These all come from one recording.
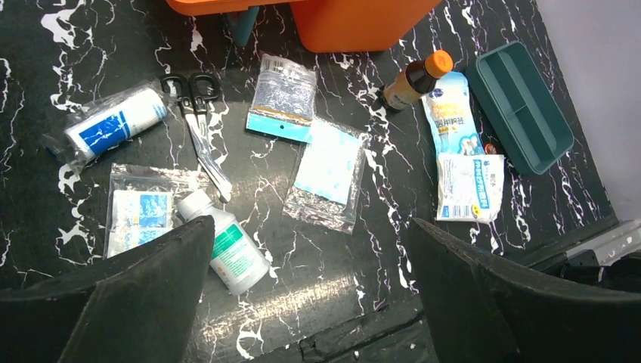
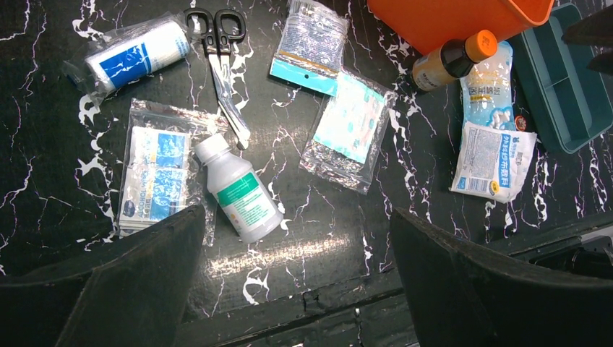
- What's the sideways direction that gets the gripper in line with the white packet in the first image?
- right
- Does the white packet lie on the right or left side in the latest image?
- right
